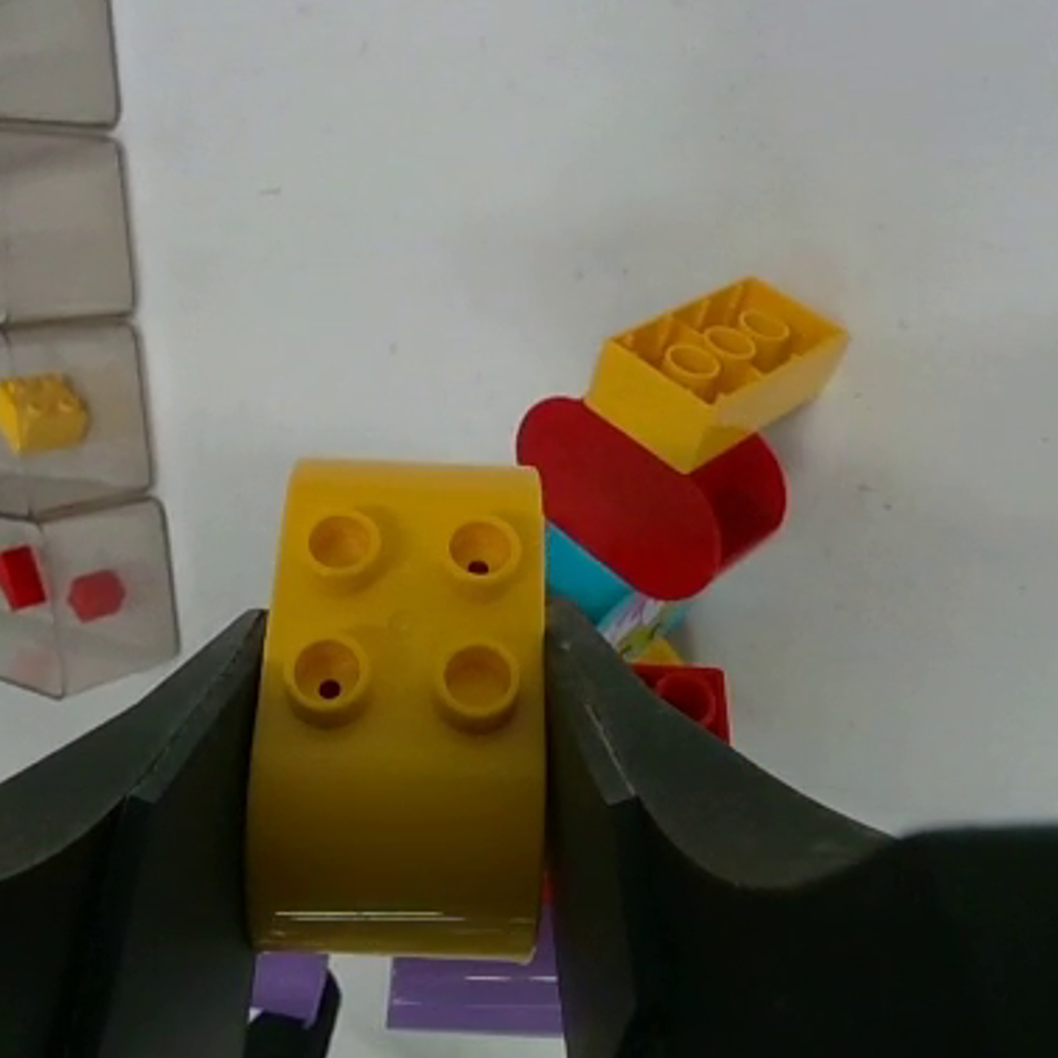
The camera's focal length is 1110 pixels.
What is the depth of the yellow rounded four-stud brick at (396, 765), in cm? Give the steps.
Real size ≈ 5.7 cm
Opposite edges: (392, 955), (403, 464)
Size in pixels = √((403 - 392)² + (955 - 464)²) = 491 px
Depth = focal length · real size / size in pixels = 1110 · 5.7 / 491 = 12.9 cm
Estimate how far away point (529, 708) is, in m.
0.121
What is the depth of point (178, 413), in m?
0.474
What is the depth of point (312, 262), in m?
0.405
